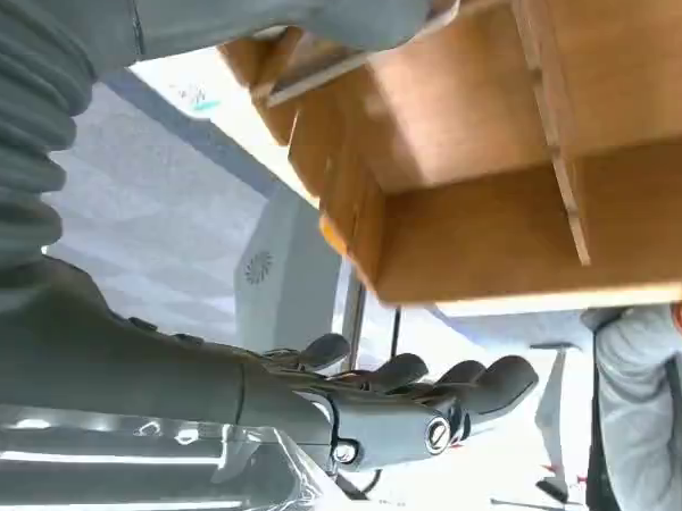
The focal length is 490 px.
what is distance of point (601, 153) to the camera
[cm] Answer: 21 centimeters, roughly.
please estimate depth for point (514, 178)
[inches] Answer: Point (514, 178) sits about 9 inches away.
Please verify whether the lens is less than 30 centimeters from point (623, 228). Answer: yes
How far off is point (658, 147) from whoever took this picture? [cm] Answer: The depth is 20 centimeters.
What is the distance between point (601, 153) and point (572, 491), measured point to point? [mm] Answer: Best guess: 3517 millimeters.
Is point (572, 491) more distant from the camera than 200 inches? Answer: no
